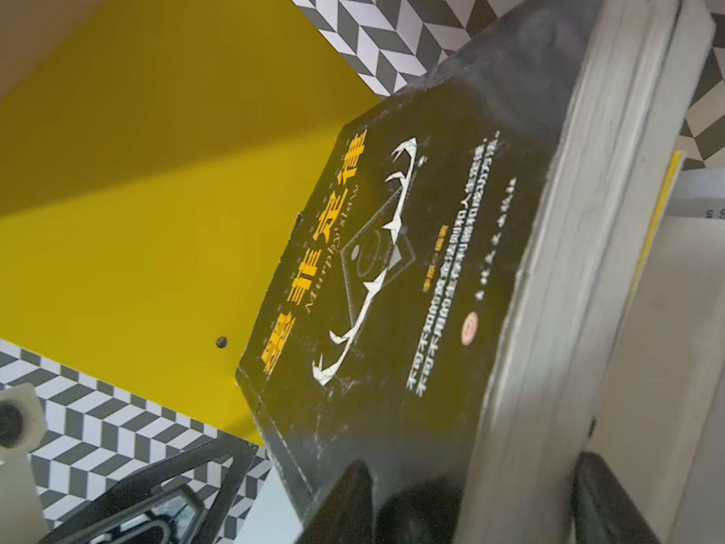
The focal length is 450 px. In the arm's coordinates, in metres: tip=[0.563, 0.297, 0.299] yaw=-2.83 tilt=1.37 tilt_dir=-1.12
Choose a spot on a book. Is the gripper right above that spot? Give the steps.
Book: pixel (439, 320)
Spot straight below the gripper: (421, 465)
Error right in the picture: about 0.013 m
Error up in the picture: about 0.023 m
Picture right, in the arm's axes = (cos(yaw), sin(yaw)) = (cos(-2.83), sin(-2.83)) = (-0.952, -0.307)
Picture up, in the arm's axes = (-sin(yaw), cos(yaw)) = (0.307, -0.952)
Move = error right * picture right + error up * picture up = 0.013 * (-0.952, -0.307) + 0.023 * (0.307, -0.952) = (-0.005, -0.026) m
Target = tip + move = (0.563, 0.297) + (-0.005, -0.026) = (0.558, 0.271) m
Distance to move = sqrt((-0.005)^2 + (-0.026)^2) = 0.026 m
Lined up (within 0.02 m)? 0.026 >= 0.02, so no
